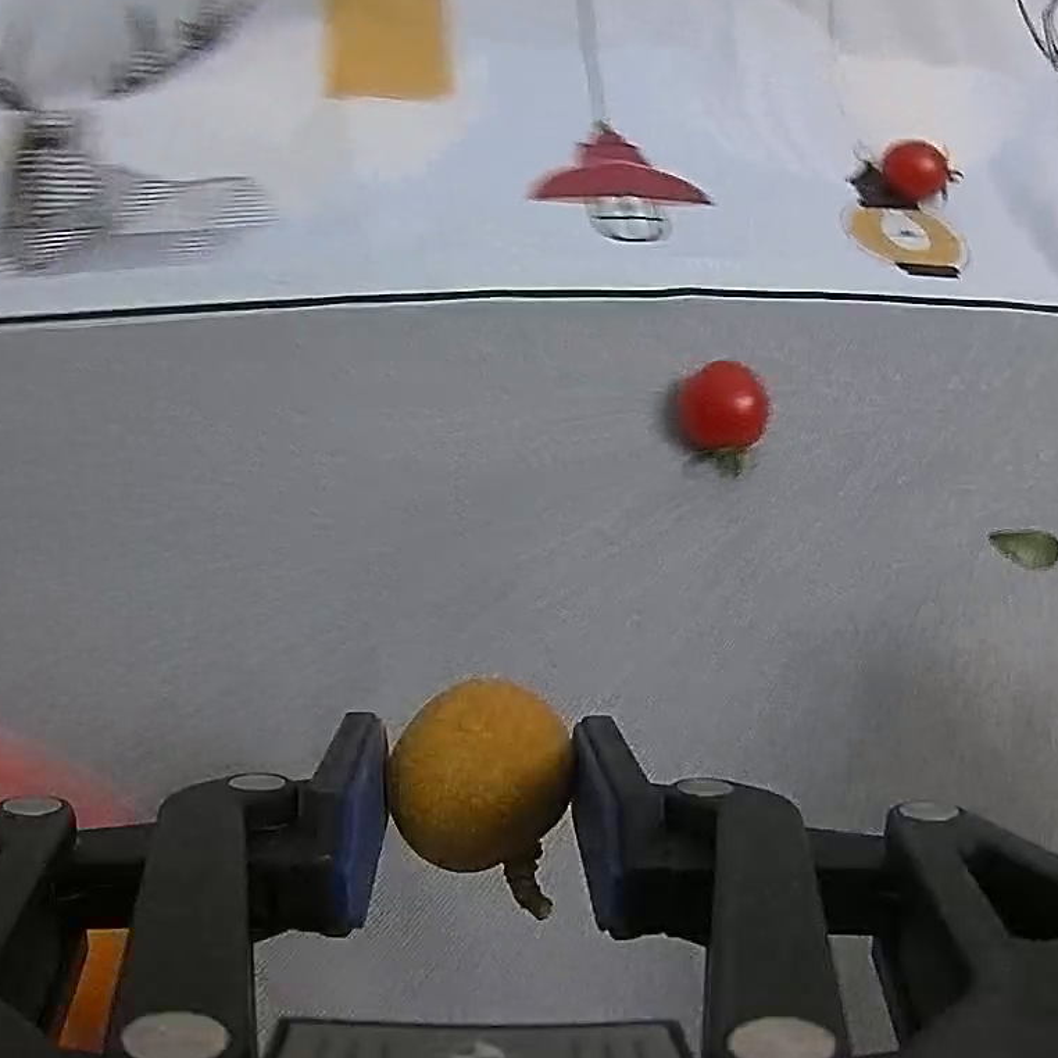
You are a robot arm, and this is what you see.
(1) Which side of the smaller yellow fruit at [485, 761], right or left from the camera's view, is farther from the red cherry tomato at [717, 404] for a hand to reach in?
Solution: left
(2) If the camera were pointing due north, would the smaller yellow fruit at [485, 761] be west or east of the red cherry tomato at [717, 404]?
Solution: west
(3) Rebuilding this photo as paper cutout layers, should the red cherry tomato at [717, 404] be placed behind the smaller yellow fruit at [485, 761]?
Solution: yes
